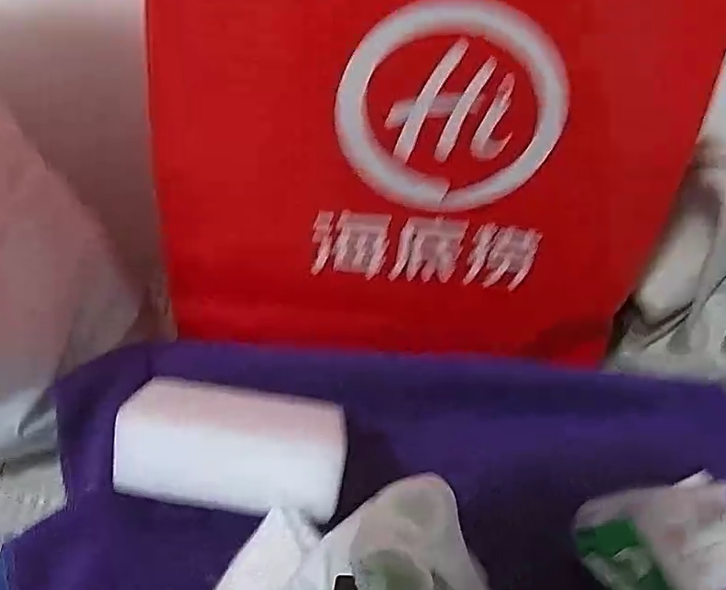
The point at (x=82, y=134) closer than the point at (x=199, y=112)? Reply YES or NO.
NO.
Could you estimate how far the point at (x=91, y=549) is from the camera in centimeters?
16.5
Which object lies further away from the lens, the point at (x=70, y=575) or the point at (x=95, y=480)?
point at (x=95, y=480)
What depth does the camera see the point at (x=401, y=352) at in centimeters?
27.3
